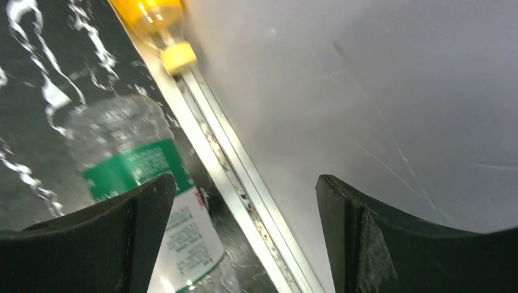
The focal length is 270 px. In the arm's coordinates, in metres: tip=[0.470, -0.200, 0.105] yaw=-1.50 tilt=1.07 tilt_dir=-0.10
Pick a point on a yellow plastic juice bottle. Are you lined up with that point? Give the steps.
Yellow plastic juice bottle: at (151, 16)
Going straight down, the gripper lands at: (216, 184)
Offset right in the image ≈ -0.061 m
Offset up in the image ≈ 0.136 m
Image right, in the arm's axes = (cos(yaw), sin(yaw)) = (cos(-1.50), sin(-1.50)) = (0.071, -0.997)
Image up, in the arm's axes = (-sin(yaw), cos(yaw)) = (0.997, 0.071)
Move = offset right × image right + offset up × image up = -0.061 × (0.071, -0.997) + 0.136 × (0.997, 0.071) = (0.131, 0.070) m
Goal = tip + move = (0.470, -0.200) + (0.131, 0.070) = (0.601, -0.130) m
Length of the move = √(0.131² + 0.070²) = 0.149 m
Lined up (within 0.02 m)? 0.149 ≥ 0.02, so no
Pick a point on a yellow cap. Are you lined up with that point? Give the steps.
Yellow cap: at (177, 56)
Going straight down, the gripper lands at: (216, 184)
Offset right in the image ≈ -0.039 m
Offset up in the image ≈ 0.110 m
Image right, in the arm's axes = (cos(yaw), sin(yaw)) = (cos(-1.50), sin(-1.50)) = (0.071, -0.997)
Image up, in the arm's axes = (-sin(yaw), cos(yaw)) = (0.997, 0.071)
Move = offset right × image right + offset up × image up = -0.039 × (0.071, -0.997) + 0.110 × (0.997, 0.071) = (0.107, 0.047) m
Goal = tip + move = (0.470, -0.200) + (0.107, 0.047) = (0.577, -0.153) m
Length of the move = √(0.107² + 0.047²) = 0.117 m
Lined up (within 0.02 m)? 0.117 ≥ 0.02, so no
